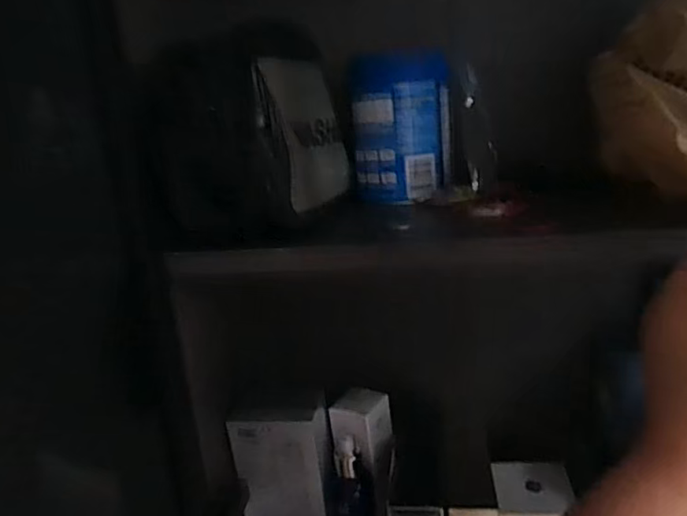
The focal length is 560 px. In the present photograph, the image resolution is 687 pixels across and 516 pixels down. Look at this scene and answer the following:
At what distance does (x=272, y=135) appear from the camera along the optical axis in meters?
0.395

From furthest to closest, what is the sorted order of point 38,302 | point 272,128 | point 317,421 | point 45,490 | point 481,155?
point 45,490
point 38,302
point 317,421
point 481,155
point 272,128

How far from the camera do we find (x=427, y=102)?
51.3 centimetres

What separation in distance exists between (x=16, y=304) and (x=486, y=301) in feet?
1.917

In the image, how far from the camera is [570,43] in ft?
1.947

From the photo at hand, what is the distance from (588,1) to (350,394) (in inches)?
19.47

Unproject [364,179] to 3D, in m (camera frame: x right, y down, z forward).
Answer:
(0.020, -0.077, 0.541)

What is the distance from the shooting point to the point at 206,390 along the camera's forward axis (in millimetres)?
476

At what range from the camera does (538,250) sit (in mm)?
637

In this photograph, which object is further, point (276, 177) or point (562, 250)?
point (562, 250)

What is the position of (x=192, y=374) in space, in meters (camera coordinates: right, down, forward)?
(-0.125, 0.096, 0.461)

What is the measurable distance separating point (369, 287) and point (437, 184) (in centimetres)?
13.1

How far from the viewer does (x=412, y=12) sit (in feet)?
1.874

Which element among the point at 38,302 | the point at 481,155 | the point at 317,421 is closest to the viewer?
the point at 481,155

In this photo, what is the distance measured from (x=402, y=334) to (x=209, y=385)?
0.230m

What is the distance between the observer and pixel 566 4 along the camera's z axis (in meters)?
0.579

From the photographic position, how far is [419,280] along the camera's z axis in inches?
24.03

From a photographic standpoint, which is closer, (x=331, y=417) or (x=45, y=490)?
(x=331, y=417)

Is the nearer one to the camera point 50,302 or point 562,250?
point 562,250

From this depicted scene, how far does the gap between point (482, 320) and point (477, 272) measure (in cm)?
5.9

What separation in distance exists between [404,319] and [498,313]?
11.8 cm

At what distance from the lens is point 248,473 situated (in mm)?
589

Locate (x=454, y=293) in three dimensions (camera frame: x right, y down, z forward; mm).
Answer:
(126, 40, 630)
